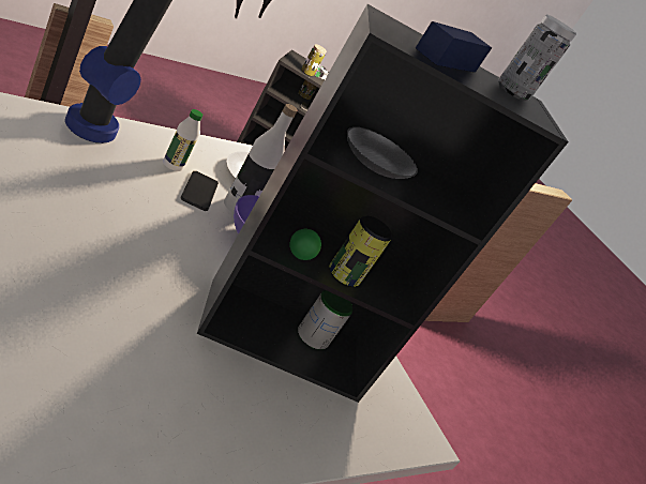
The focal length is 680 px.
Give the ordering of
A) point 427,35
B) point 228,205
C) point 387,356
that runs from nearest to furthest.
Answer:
point 427,35 → point 387,356 → point 228,205

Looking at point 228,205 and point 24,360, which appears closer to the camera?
point 24,360

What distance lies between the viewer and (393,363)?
59.73 inches

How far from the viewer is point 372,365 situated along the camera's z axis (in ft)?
4.427

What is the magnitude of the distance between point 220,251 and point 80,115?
1.572 ft

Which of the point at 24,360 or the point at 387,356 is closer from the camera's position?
the point at 24,360

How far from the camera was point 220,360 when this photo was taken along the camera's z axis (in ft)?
4.123

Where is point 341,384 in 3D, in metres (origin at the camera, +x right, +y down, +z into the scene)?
(0.036, 0.285, 1.358)

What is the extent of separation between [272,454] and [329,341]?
0.307 m

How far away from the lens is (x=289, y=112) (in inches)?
60.63

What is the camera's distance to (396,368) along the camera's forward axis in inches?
59.37

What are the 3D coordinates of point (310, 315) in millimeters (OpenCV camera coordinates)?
(-26, 150, 1383)

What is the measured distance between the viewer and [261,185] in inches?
64.11

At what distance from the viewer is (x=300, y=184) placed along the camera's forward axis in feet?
4.252

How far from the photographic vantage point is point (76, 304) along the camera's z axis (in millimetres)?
1184

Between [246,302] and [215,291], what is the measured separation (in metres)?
0.131

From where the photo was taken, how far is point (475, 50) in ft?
3.458

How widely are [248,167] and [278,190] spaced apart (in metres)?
0.505

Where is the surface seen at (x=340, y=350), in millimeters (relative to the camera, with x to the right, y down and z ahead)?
(36, 230, 1440)

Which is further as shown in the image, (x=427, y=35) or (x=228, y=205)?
(x=228, y=205)

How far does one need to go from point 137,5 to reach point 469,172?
81.6cm

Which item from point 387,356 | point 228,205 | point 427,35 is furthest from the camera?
point 228,205

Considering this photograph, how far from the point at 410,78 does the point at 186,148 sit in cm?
67.9
